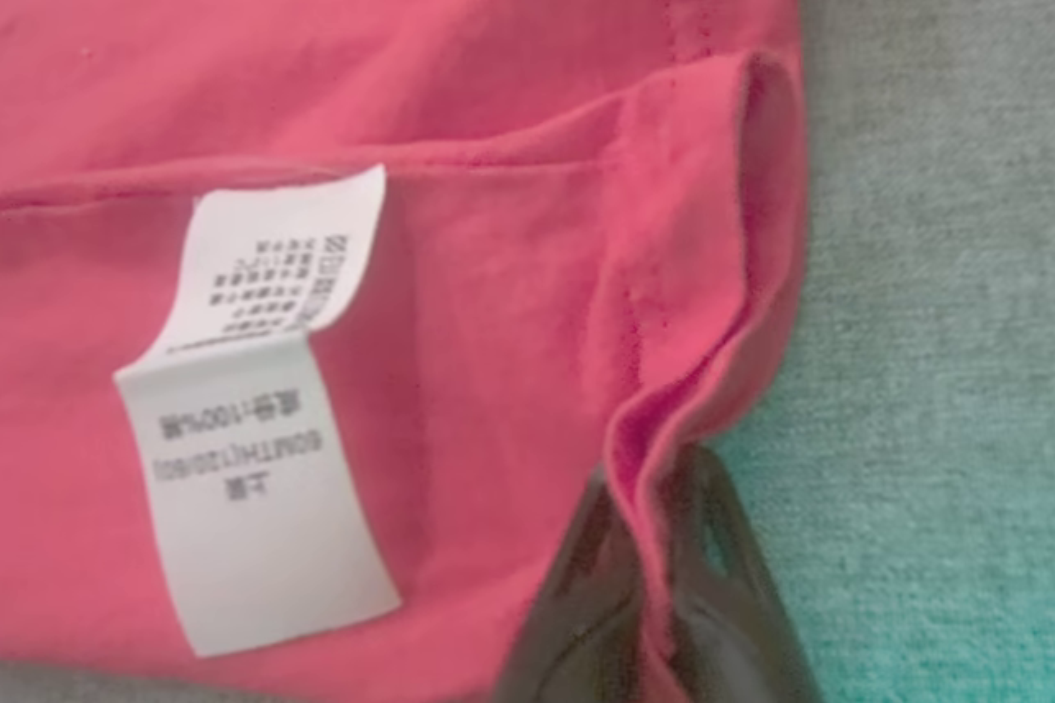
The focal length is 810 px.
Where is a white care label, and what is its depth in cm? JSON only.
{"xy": [278, 577], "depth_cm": 9.3}
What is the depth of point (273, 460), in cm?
9.1
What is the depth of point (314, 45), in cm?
13.2
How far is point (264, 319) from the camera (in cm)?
9.4
